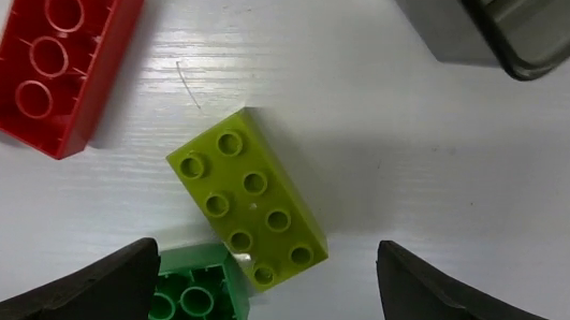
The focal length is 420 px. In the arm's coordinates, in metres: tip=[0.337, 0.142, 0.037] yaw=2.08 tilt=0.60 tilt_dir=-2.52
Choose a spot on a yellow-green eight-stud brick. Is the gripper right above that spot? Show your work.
Yellow-green eight-stud brick: at (248, 200)
Spot straight below the gripper: (268, 241)
Offset right in the image ≈ -0.007 m
Offset up in the image ≈ 0.016 m
Image right, in the arm's axes = (cos(yaw), sin(yaw)) = (cos(2.08), sin(2.08)) = (-0.487, 0.873)
Image up, in the arm's axes = (-sin(yaw), cos(yaw)) = (-0.873, -0.487)
Move = offset right × image right + offset up × image up = -0.007 × (-0.487, 0.873) + 0.016 × (-0.873, -0.487) = (-0.011, -0.014) m
Goal = tip + move = (0.337, 0.142) + (-0.011, -0.014) = (0.326, 0.128) m
Length of the move = √((-0.011)² + (-0.014)²) = 0.018 m
Lined up (within 0.02 m)? 0.018 < 0.02, so yes
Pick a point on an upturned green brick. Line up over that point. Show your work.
Upturned green brick: at (192, 301)
Spot straight below the gripper: (268, 241)
Offset right in the image ≈ -0.029 m
Offset up in the image ≈ -0.026 m
Image right, in the arm's axes = (cos(yaw), sin(yaw)) = (cos(2.08), sin(2.08)) = (-0.487, 0.873)
Image up, in the arm's axes = (-sin(yaw), cos(yaw)) = (-0.873, -0.487)
Move = offset right × image right + offset up × image up = -0.029 × (-0.487, 0.873) + (-0.026) × (-0.873, -0.487) = (0.037, -0.013) m
Goal = tip + move = (0.337, 0.142) + (0.037, -0.013) = (0.374, 0.129) m
Length of the move = √(0.037² + (-0.013)²) = 0.039 m
Lined up already (within 0.02 m)? 0.039 ≥ 0.02, so no
